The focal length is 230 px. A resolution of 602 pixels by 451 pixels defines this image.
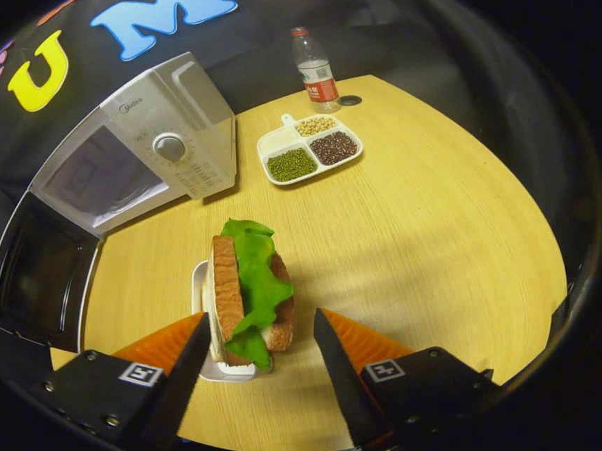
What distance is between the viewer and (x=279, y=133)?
396 mm

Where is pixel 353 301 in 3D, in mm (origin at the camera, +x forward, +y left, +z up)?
(223, -59, -91)

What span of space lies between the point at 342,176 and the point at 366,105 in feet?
0.772

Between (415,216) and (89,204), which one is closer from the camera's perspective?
(415,216)

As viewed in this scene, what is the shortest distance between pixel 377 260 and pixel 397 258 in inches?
0.95

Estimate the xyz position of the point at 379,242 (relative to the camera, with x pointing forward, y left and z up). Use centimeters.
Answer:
(25.2, -9.2, -2.2)

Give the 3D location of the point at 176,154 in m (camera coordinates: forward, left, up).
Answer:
(0.257, 0.165, 0.111)

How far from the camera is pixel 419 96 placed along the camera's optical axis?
55.3 cm

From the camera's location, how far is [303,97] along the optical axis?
48.7 cm

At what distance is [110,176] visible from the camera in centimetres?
30.5

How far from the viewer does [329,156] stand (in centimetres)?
33.2

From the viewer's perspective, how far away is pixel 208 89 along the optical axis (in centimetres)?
35.5

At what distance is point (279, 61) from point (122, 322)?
29.99 inches

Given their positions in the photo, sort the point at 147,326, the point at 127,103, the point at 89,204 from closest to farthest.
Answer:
the point at 127,103 → the point at 147,326 → the point at 89,204

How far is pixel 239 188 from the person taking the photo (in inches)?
14.26

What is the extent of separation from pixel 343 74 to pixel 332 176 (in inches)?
17.22

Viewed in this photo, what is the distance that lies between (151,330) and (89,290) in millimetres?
261

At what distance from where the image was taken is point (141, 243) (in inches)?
14.30

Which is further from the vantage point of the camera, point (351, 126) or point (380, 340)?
point (351, 126)

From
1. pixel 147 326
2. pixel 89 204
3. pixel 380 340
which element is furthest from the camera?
pixel 89 204

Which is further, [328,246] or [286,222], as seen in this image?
[286,222]

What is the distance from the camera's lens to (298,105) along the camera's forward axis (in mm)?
466

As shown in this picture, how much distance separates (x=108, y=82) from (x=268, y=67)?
1.484ft
